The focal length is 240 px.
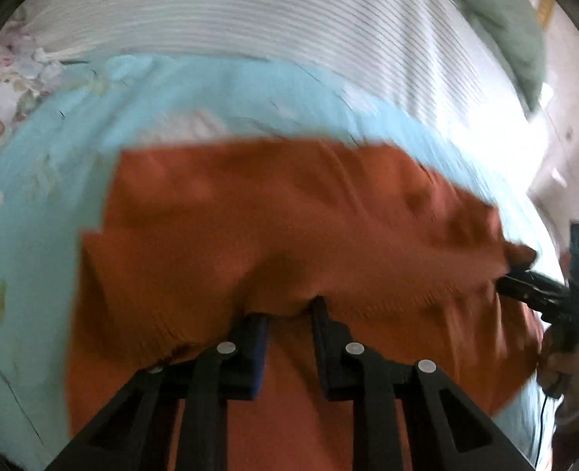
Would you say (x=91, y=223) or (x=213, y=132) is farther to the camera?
(x=213, y=132)

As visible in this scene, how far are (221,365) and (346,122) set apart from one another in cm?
26.5

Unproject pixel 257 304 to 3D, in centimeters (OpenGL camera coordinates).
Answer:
(-1.4, -3.1, -10.4)

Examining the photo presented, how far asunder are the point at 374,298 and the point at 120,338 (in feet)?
0.429

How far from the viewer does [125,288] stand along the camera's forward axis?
9.0 centimetres

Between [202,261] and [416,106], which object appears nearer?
[202,261]

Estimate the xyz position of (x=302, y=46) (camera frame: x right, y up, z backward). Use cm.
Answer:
(1.7, 26.1, -25.5)

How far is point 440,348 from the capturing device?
0.119 meters

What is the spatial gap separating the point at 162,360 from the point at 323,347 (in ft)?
0.230

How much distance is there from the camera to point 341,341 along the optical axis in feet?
0.268

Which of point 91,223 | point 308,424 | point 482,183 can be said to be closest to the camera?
point 308,424

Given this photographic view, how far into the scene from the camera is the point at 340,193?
0.154 meters

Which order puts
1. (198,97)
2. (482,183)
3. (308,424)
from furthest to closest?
(482,183) > (198,97) > (308,424)

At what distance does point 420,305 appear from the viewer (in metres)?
0.130

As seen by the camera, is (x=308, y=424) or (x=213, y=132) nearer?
(x=308, y=424)

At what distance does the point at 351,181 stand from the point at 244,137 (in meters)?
0.095

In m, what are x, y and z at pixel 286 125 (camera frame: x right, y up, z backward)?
(-0.003, 0.104, -0.211)

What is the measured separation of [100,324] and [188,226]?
0.069 m

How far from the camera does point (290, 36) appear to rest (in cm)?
24.2

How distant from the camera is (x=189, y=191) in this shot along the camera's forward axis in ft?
0.423

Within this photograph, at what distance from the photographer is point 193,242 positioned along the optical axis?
0.108m

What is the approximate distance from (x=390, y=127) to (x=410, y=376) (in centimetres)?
31.8

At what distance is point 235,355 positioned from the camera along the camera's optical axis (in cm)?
7.2
